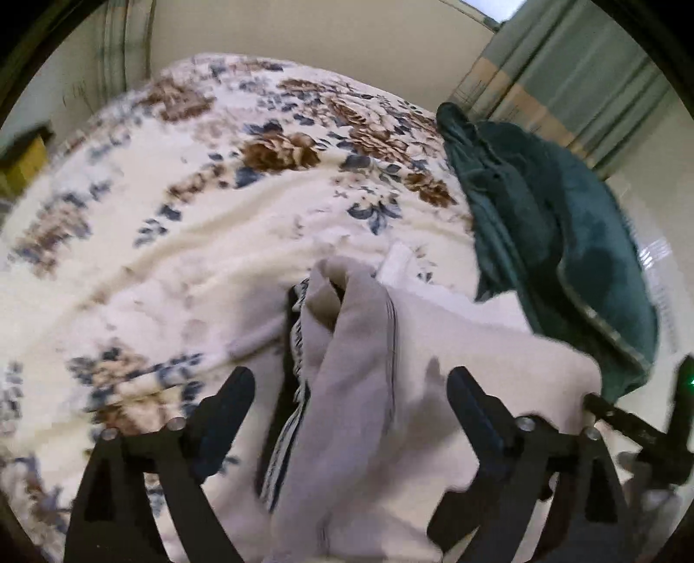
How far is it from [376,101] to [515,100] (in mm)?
659

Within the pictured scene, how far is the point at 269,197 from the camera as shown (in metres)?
0.339

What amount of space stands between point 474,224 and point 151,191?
1.868 ft

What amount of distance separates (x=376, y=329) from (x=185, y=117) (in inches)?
21.78

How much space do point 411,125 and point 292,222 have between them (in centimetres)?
50.0

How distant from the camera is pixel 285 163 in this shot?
378 mm

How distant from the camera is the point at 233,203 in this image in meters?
0.315

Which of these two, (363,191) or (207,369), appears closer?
(207,369)

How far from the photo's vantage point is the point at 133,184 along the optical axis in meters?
0.271

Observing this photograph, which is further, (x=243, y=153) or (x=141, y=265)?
(x=243, y=153)

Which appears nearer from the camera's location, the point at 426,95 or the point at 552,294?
the point at 552,294

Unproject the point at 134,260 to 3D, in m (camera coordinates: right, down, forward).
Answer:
(-0.252, -0.037, 0.234)

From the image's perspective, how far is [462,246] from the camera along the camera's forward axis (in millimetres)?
438

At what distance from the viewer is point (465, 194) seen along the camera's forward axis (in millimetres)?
514

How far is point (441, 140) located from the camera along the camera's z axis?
61.4cm

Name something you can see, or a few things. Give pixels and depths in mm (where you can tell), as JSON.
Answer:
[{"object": "dark green blanket", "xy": [542, 243], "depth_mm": 387}, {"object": "floral bedspread", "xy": [195, 217], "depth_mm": 287}, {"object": "green light", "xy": [691, 382]}, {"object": "pale beige garment", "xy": [360, 347], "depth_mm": 109}]

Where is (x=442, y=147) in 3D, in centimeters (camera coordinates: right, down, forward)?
(25.1, -38.5, 59.2)

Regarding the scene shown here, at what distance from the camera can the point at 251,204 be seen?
0.325m
